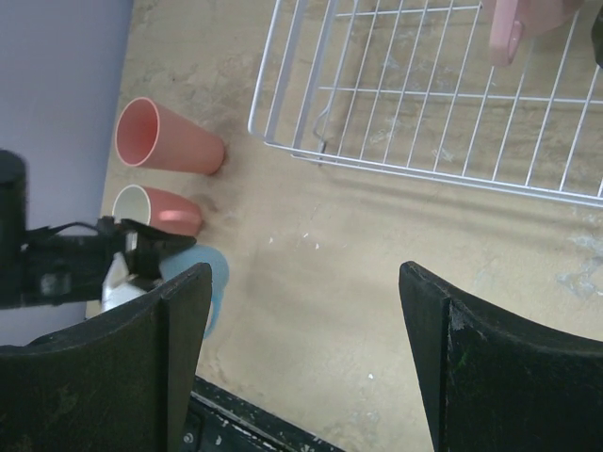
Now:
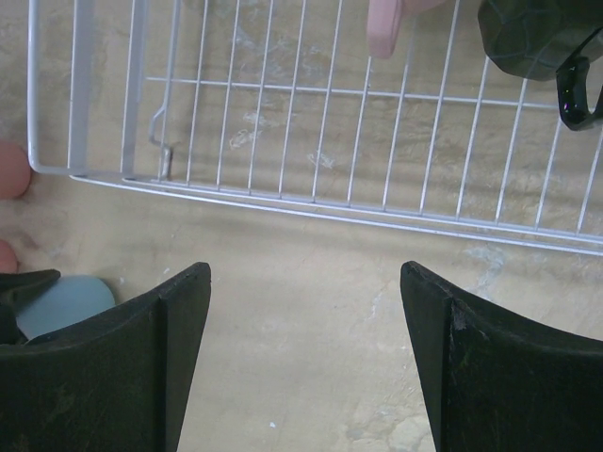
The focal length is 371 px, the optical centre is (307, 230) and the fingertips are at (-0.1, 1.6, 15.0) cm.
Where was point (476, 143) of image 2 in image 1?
[586, 143]
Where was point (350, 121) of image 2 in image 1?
[471, 124]
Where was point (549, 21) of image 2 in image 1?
out of view
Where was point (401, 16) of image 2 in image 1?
[520, 37]
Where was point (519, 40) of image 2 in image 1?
out of view
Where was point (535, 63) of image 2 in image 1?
out of view
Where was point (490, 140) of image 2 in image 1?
[601, 142]
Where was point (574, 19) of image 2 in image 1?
out of view
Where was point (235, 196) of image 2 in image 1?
[373, 163]
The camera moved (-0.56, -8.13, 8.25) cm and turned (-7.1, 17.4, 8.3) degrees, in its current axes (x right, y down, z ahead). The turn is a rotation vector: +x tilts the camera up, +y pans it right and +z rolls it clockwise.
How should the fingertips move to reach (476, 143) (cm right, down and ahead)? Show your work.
Match in image 1: (586, 143)
Lens distortion: small
Without the rotation = (586, 143) rotated by (7.1, -17.4, -8.3) degrees = (430, 82)
Shift in y = 82 - 143 = -61 px
Pixels from centre = 82 - 230 = -148 px
Depth = (focal length * move down - pixels from centre * move ahead) / shift = (371 * (-8.13) - (-148) * 8.25) / (-61) = (-3016.23 - (-1221)) / (-61) = -1795.23 / (-61) = 29.4 cm
Right of the camera = (x - centre x) * depth / focal length = (476 - 307) * 29.4 / 371 = 13.4 cm
Down from the camera = (y - centre y) * depth / focal length = (143 - 230) * 29.4 / 371 = -6.9 cm
Offset = (right, down, depth) - fingertips = (13.4, -6.9, 29.4) - (-0.1, 1.6, 15.0) = (13.5, -8.5, 14.4) cm
Between the fingers? no
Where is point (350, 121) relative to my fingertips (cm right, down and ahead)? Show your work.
Match in image 1: (471, 124)
Lens distortion: small
Without the rotation = (471, 124) rotated by (7.1, -17.4, -8.3) degrees = (334, 68)
Shift in y = 68 - 121 = -53 px
Pixels from centre = 68 - 230 = -162 px
Depth = (focal length * move down - pixels from centre * move ahead) / shift = (371 * (-8.13) - (-162) * 8.25) / (-53) = (-3016.23 - (-1336.5)) / (-53) = -1679.73 / (-53) = 31.7 cm
Right of the camera = (x - centre x) * depth / focal length = (350 - 307) * 31.7 / 371 = 3.7 cm
Down from the camera = (y - centre y) * depth / focal length = (121 - 230) * 31.7 / 371 = -9.3 cm
Offset = (right, down, depth) - fingertips = (3.7, -9.3, 31.7) - (-0.1, 1.6, 15.0) = (3.8, -10.9, 16.7) cm
Between the fingers? no
